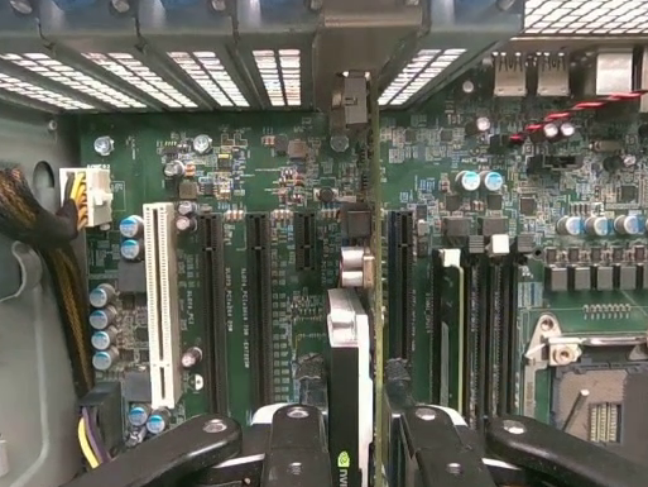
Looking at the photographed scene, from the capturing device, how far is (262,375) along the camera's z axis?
223 mm

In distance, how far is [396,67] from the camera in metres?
0.138

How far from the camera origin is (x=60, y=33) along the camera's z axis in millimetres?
103

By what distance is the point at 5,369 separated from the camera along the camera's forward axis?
170 millimetres

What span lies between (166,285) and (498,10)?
0.524ft

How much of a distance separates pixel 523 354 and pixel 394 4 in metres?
0.175

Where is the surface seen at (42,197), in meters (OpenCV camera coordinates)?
(-0.112, -0.018, 0.195)

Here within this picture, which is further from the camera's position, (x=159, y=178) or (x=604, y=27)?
(x=159, y=178)

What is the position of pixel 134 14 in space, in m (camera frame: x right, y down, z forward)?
(-0.040, -0.048, 0.102)

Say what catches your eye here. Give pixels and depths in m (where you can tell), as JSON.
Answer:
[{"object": "motherboard", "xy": [627, 244], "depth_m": 0.223}, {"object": "gpu", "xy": [349, 372]}]

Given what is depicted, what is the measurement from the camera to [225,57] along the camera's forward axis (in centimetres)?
12.2

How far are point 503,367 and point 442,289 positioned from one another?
4.9 cm

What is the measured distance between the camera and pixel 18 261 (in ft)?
0.577

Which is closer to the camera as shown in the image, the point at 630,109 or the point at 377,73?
the point at 377,73

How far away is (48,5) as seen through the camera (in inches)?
3.91

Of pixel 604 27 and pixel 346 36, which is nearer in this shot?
pixel 346 36

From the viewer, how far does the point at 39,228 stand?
15.1 centimetres

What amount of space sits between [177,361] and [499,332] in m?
0.142
